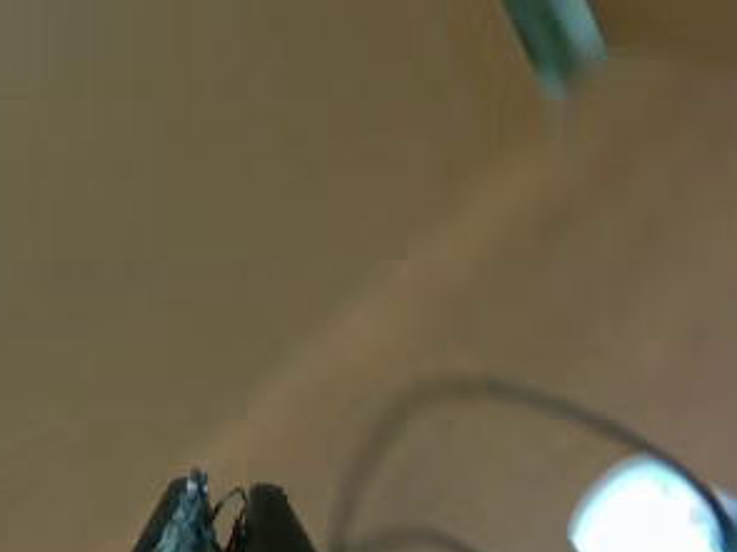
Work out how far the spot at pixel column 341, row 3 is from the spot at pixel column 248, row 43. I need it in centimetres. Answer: I'd say 8.3cm.
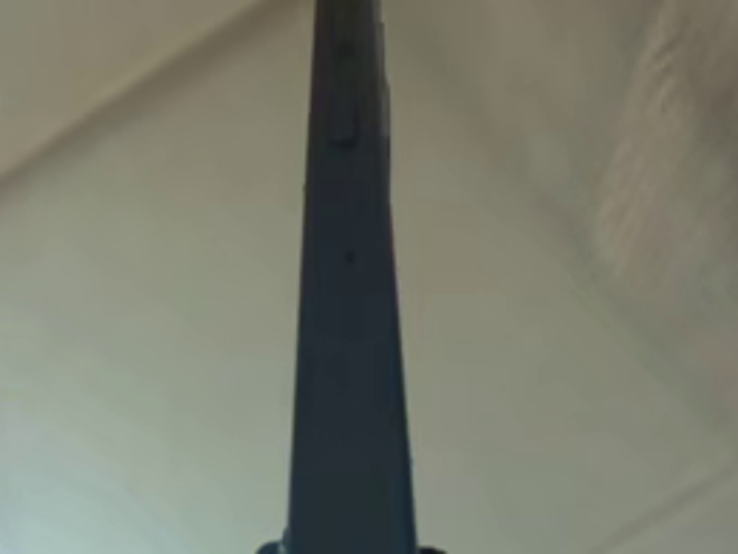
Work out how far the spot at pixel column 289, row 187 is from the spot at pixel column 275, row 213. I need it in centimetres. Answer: I'd say 2.9cm.
